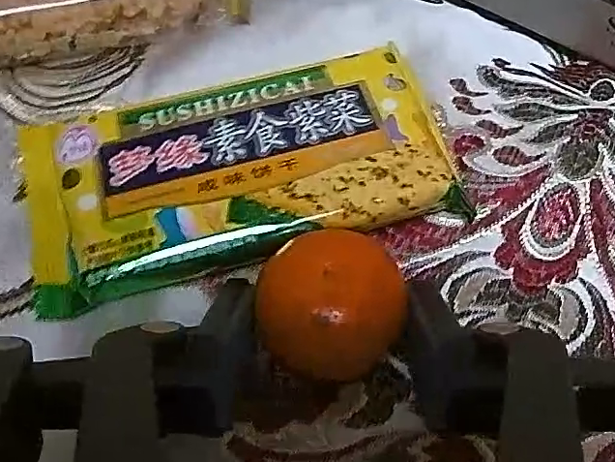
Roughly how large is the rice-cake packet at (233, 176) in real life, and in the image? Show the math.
Actual size ≈ 10.5 cm
Endpoints: (31, 226), (437, 126)
Apparent size = √((437 - 31)² + (226 - 126)²) = 418 px
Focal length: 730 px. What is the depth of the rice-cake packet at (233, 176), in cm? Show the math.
Depth = focal length × actual size / apparent size = 730 × 10.5 / 418 = 18.3 cm
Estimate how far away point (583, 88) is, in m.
0.213
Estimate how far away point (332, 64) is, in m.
0.197
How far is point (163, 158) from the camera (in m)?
0.177
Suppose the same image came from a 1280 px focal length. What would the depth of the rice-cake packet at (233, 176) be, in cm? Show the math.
Depth = focal length × actual size / apparent size = 1280 × 10.5 / 418 = 32.2 cm
